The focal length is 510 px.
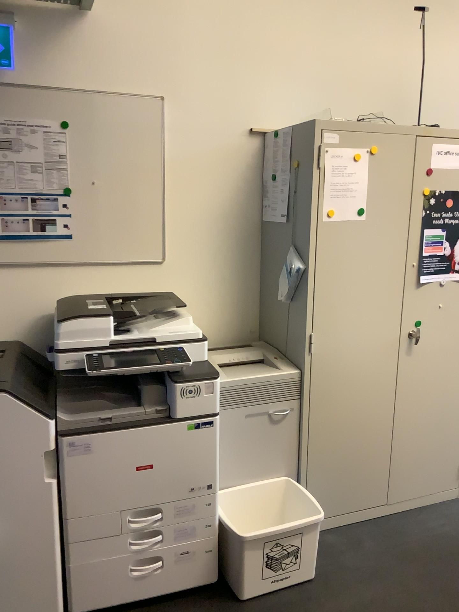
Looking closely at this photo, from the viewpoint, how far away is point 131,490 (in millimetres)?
1875

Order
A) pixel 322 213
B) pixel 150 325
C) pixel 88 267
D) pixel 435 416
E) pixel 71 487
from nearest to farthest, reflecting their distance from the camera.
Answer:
pixel 71 487 → pixel 150 325 → pixel 322 213 → pixel 88 267 → pixel 435 416

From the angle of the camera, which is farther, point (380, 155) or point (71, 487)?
point (380, 155)

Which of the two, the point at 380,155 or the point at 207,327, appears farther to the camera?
the point at 207,327

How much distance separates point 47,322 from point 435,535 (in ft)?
6.83

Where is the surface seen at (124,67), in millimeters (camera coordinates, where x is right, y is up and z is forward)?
(-458, 1021, 2238)

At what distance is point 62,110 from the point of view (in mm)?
2166

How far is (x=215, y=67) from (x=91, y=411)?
1.65 metres

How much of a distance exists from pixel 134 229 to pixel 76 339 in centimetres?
70

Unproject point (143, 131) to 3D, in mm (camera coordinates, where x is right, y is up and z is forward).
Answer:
(-387, 763, 2314)

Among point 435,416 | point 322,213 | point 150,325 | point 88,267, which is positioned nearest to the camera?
point 150,325

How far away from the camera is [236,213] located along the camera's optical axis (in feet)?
8.41

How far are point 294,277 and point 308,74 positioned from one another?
1092 mm

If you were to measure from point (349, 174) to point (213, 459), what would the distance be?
1.30 m

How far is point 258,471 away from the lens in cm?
232

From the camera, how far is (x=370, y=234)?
2.26 m

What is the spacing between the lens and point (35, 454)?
68.4 inches

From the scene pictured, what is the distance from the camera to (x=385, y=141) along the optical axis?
7.19 feet

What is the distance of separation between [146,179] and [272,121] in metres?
0.71

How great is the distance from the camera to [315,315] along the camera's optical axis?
224 centimetres

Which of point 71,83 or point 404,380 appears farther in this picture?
point 404,380

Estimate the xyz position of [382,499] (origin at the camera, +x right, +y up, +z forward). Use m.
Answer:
(0.78, -1.02, 2.59)

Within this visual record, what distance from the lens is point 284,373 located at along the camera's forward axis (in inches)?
88.4
